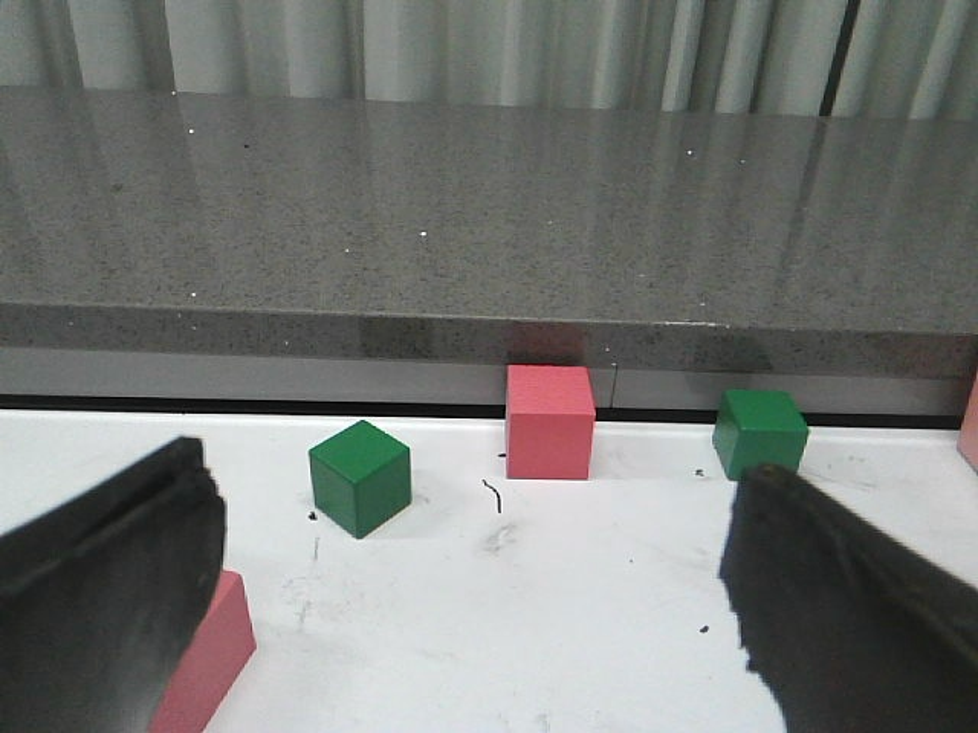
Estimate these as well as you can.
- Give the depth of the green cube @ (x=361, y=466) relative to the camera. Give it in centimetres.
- around 47.3 centimetres
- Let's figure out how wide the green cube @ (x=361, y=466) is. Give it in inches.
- around 2.8 inches
